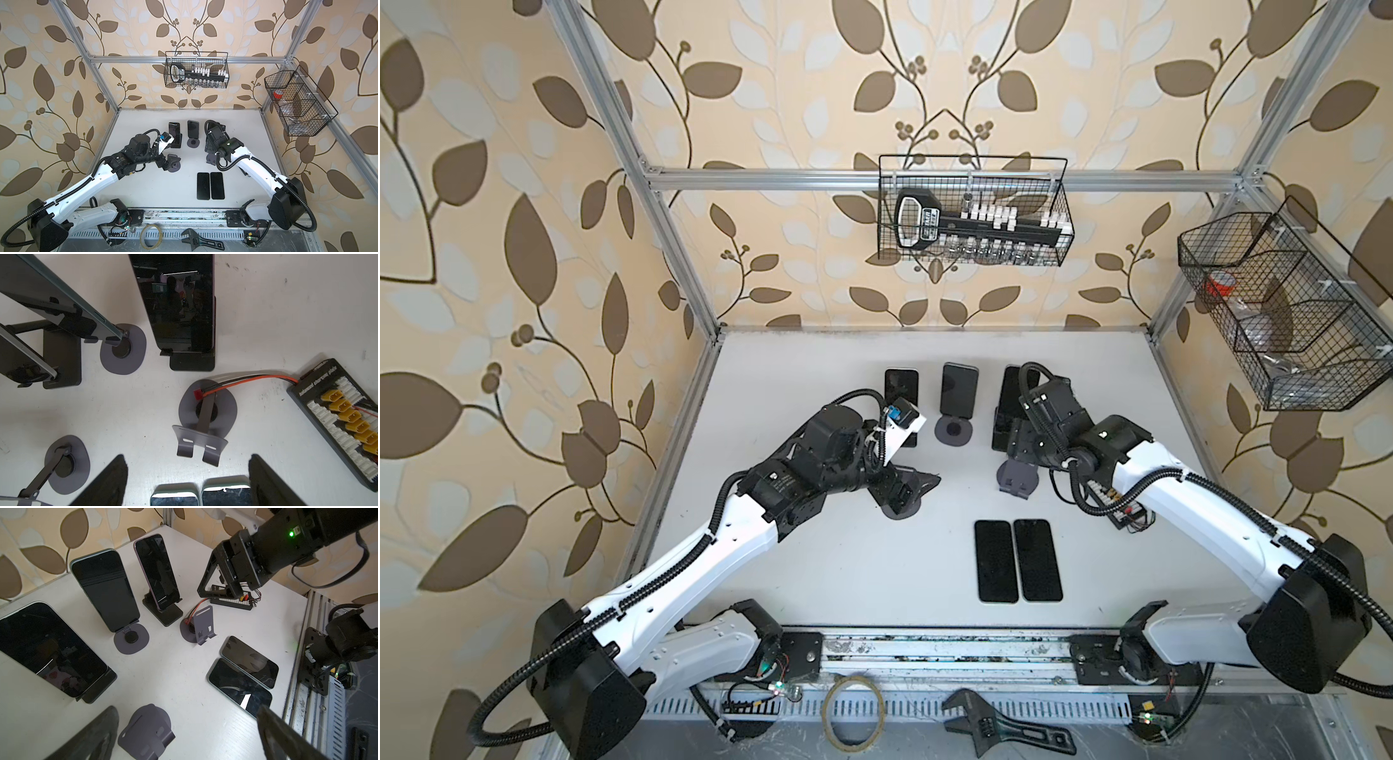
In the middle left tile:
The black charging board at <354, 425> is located 22.4 centimeters from the end effector's fingertips.
